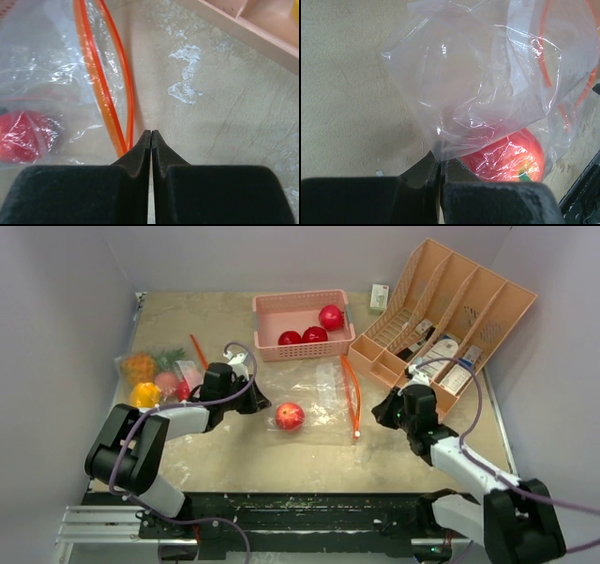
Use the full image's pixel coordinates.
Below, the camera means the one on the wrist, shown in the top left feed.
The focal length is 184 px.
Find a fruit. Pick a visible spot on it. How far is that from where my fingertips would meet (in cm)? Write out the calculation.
Where the fingertips would meet: pixel (151, 133), depth ~ 15.0 cm
Fruit: pixel (23, 135), depth ~ 25.6 cm
Forward = object depth - fingertip depth = 25.6 - 15.0 = 10.6 cm
Right of the fingertips ~ -18.1 cm
Down from the fingertips ~ 1.4 cm
Total distance = sqrt(forward**2 + right**2 + down**2) = sqrt(10.6**2 + (-18.1)**2 + 1.4**2) = 21.0 cm
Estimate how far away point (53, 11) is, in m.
0.28
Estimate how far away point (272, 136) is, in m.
0.16
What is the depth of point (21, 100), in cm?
29.9
